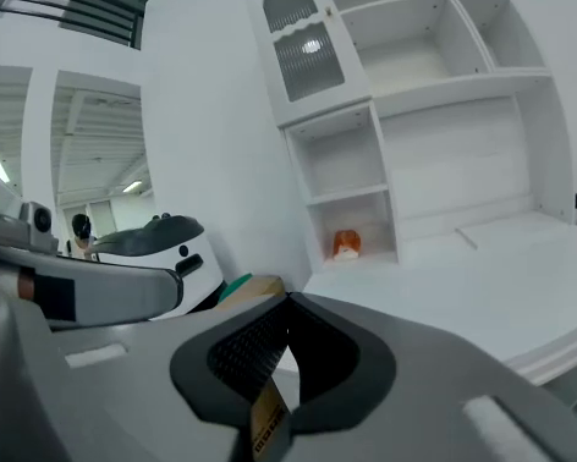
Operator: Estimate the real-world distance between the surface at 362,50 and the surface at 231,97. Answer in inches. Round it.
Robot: 26 in
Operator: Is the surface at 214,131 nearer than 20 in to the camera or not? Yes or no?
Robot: no
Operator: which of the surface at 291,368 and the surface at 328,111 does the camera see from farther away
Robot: the surface at 328,111
